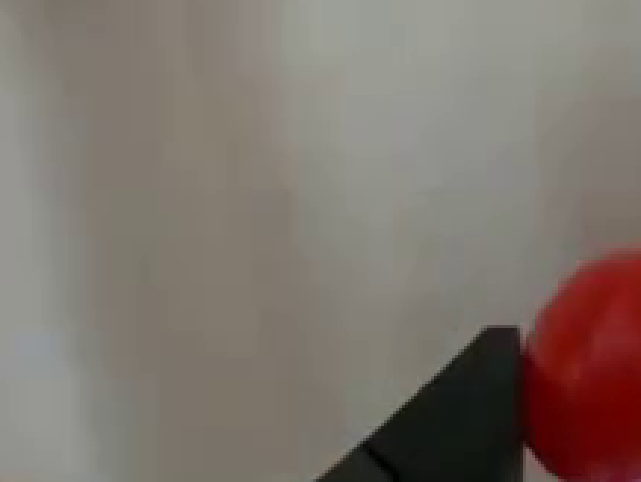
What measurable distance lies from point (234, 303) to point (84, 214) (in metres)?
0.025

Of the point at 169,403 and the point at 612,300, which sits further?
the point at 169,403

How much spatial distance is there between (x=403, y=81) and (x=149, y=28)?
3.6cm

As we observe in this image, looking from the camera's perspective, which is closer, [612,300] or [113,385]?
[612,300]

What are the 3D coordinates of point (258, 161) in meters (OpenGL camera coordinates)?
(-0.007, 0.010, -0.129)

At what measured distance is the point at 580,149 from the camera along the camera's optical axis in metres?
0.113

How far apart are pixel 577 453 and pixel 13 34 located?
98 millimetres

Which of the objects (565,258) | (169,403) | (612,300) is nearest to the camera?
(612,300)

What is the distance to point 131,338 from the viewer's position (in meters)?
0.137

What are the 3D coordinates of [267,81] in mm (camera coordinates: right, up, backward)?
(-6, 21, -129)

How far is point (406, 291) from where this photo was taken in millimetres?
122

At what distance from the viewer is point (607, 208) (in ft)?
0.366

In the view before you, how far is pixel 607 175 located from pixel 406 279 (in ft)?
0.093

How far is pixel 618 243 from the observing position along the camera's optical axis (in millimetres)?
111

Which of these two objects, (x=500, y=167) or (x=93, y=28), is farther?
(x=93, y=28)

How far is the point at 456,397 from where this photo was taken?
8.4 cm

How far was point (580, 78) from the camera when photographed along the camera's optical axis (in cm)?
11.3

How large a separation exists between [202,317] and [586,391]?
0.197ft

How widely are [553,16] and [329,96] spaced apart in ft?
0.100

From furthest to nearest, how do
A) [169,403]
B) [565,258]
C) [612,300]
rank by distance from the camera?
[169,403] → [565,258] → [612,300]

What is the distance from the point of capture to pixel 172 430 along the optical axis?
134mm

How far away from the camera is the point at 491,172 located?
117 mm

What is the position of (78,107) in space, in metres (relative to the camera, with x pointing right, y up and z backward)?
(-0.032, 0.018, -0.139)
